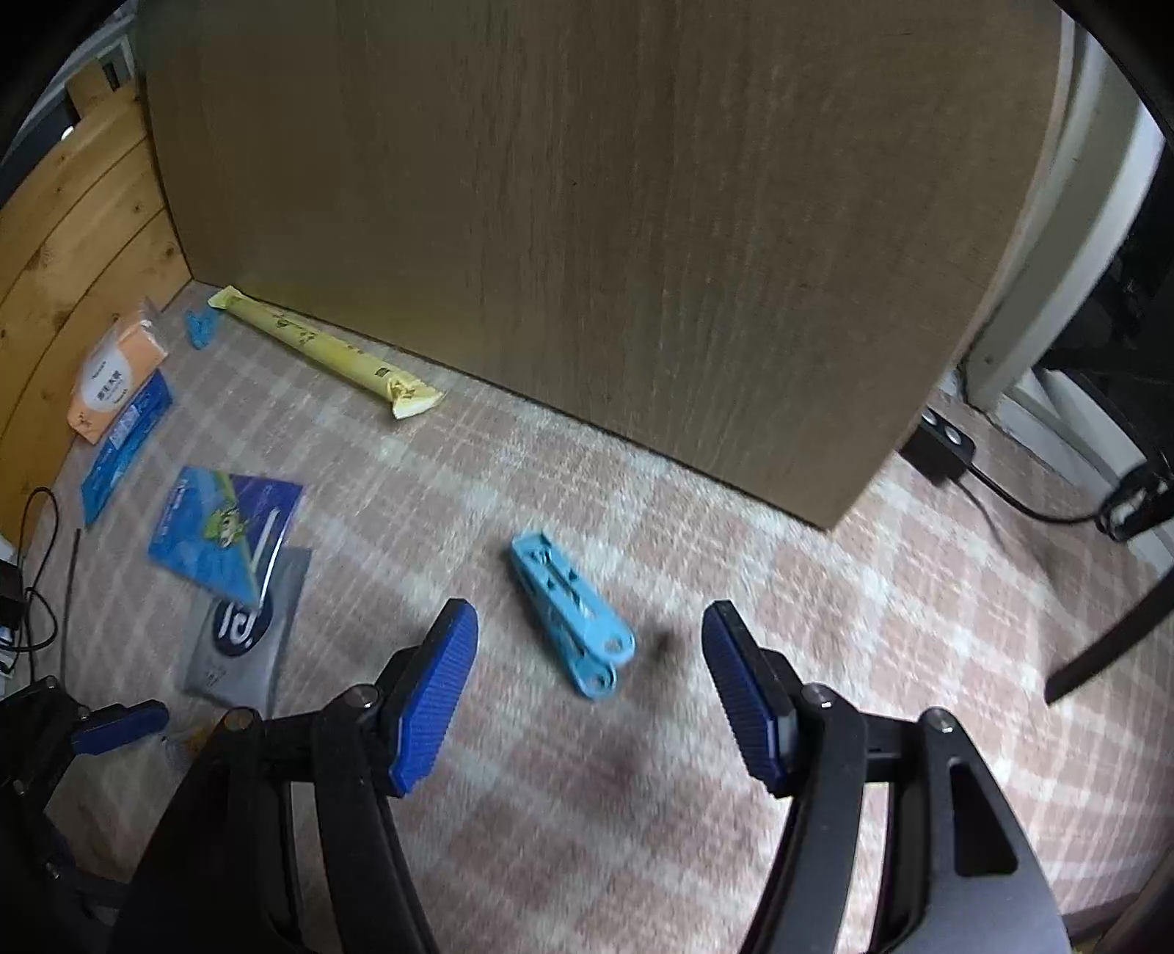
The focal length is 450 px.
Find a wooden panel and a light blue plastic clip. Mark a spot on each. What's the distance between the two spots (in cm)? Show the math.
Wooden panel: pixel (588, 221), depth ~ 10.8 cm
Light blue plastic clip: pixel (569, 617), depth ~ 11.8 cm
Gap across the image ~ 10.7 cm
Depth gap = 11.8 - 10.8 = 1.0 cm
Straight-line distance = sqrt(gap across the image**2 + depth gap**2) = sqrt(10.7**2 + 1.0**2) = 10.7 cm
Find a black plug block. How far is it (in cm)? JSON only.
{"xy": [947, 441], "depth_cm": 14.2}
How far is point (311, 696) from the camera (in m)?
0.130
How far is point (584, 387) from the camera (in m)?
0.156
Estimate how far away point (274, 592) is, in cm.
14.2
